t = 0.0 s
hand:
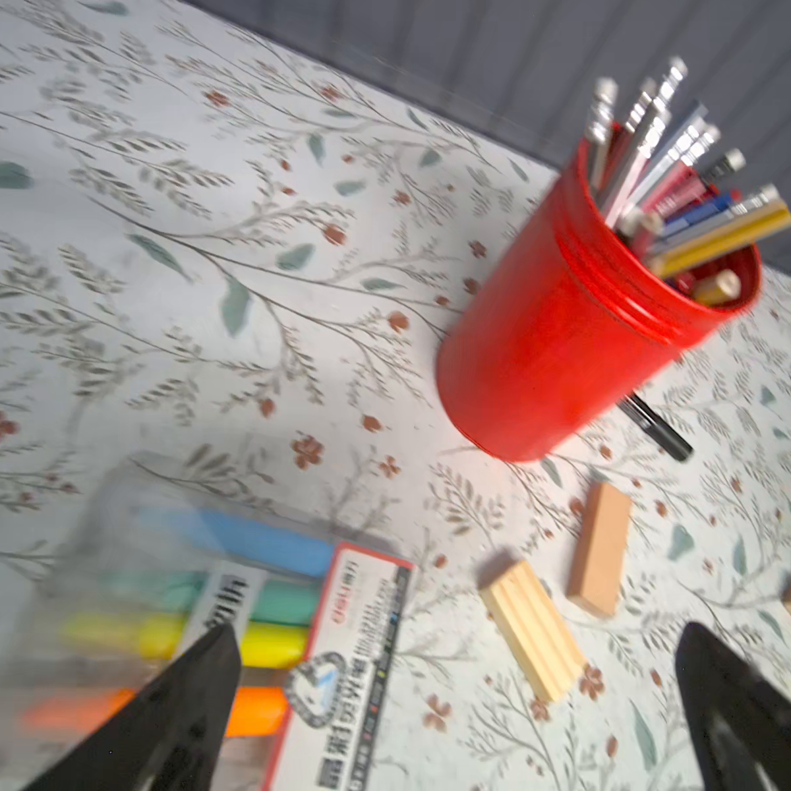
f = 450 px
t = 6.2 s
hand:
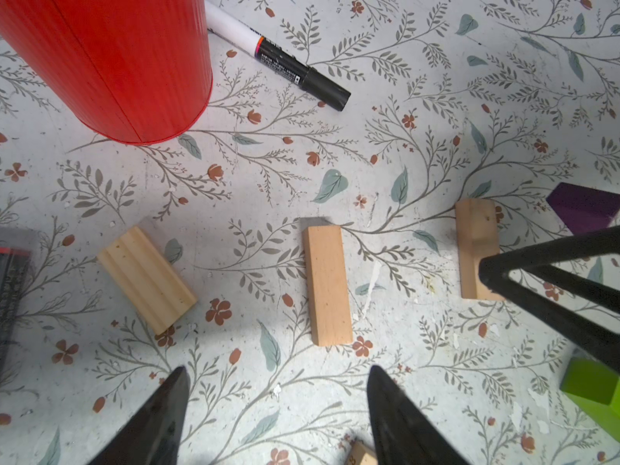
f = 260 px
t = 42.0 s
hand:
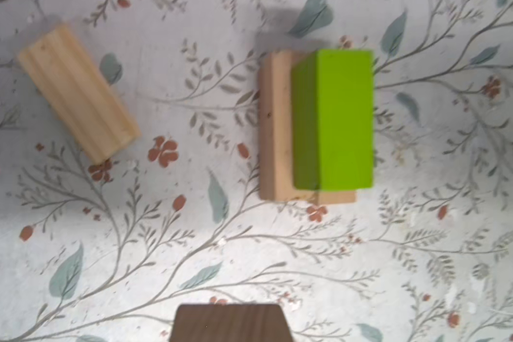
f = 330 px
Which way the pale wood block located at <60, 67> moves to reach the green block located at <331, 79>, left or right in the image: right.
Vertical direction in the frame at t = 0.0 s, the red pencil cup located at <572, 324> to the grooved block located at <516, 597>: down.
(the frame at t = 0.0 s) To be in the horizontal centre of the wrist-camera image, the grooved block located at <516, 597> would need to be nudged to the left.
